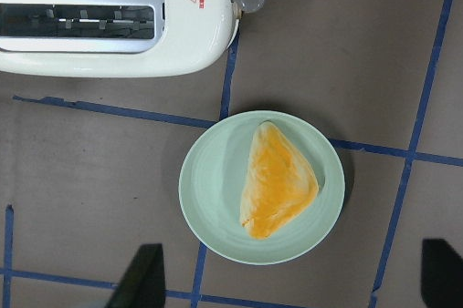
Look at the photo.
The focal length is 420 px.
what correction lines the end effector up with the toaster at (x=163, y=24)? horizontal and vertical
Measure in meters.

left by 0.087, up by 0.097

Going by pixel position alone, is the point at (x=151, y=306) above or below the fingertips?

below

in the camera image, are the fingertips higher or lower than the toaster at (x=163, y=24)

lower

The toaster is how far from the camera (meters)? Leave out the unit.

0.329

